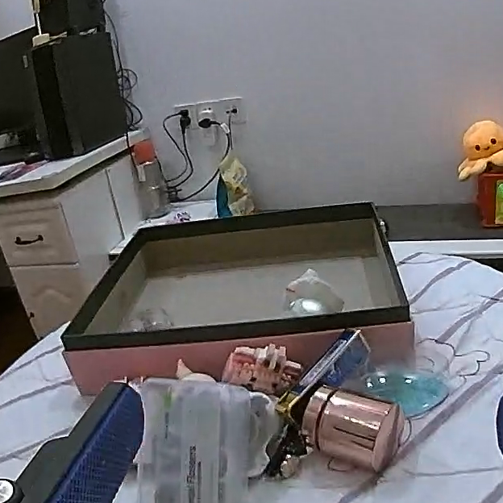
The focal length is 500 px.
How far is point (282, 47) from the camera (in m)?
1.44
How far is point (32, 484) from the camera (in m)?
0.07
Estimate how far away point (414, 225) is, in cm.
140.5
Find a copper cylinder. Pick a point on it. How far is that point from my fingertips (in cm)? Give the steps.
Where the fingertips would meet: pixel (320, 395), depth ≈ 12.9 cm
Copper cylinder: pixel (351, 427), depth ≈ 28.2 cm
Ahead = object depth − fingertip depth = 28.2 − 12.9 = 15.3 cm
Right of the fingertips ≈ 1.9 cm
Down from the fingertips ≈ 6.3 cm
Straight-line distance = √(ahead² + right² + down²) = √(15.3² + 1.9² + 6.3²) = 16.7 cm
